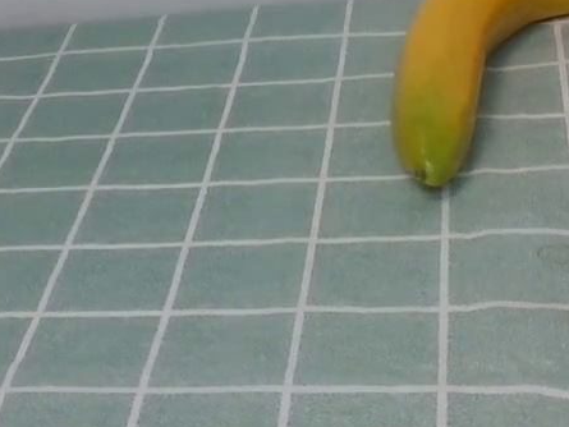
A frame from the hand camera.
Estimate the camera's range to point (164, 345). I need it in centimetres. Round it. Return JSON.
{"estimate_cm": 37}

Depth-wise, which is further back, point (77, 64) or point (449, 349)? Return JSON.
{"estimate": "point (77, 64)"}

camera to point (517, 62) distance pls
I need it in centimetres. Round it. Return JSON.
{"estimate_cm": 50}

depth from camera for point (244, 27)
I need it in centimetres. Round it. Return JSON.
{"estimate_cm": 56}

